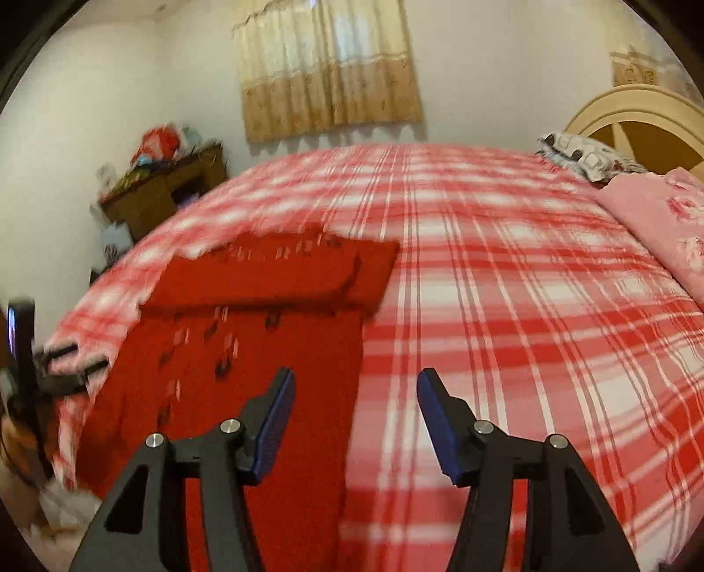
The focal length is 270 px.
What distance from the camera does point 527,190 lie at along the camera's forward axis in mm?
560

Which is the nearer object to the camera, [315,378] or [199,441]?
[199,441]

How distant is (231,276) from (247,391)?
0.210 metres

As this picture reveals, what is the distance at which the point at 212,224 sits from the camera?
606 millimetres

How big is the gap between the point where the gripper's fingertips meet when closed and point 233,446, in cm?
7.4

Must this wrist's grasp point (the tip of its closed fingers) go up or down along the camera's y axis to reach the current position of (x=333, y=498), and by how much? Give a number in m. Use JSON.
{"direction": "down", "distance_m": 0.096}

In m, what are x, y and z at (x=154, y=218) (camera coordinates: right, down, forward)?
(-1.416, -0.603, 1.468)

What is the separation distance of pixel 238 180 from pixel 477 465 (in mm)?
1270

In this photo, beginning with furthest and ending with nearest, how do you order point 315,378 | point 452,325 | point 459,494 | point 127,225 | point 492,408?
point 127,225 > point 452,325 > point 315,378 > point 492,408 > point 459,494

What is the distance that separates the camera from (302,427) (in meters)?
0.196

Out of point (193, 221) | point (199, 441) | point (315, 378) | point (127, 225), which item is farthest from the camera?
point (127, 225)

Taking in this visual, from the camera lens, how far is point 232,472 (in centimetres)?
5.4

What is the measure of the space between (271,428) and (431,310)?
0.235m

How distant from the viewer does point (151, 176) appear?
1.340 m

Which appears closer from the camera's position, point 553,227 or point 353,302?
point 353,302

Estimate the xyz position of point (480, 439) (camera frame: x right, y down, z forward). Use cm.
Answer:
(3.7, 4.0, 6.6)

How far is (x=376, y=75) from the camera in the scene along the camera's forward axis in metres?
1.504

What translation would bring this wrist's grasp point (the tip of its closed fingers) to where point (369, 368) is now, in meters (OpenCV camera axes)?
(0.012, 0.022, 0.108)

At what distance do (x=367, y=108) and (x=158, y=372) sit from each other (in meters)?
2.164

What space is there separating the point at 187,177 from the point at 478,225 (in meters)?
2.214

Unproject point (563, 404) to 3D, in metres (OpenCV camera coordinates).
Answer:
(0.170, 0.082, 0.159)

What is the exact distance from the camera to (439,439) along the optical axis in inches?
3.13

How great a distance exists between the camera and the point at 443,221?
1.457 feet

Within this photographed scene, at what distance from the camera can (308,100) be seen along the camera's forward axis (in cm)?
169.2

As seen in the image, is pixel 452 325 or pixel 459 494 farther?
pixel 452 325

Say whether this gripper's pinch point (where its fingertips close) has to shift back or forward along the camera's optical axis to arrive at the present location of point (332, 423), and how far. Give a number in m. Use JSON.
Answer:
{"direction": "forward", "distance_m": 0.066}

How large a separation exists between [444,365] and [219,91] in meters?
2.811
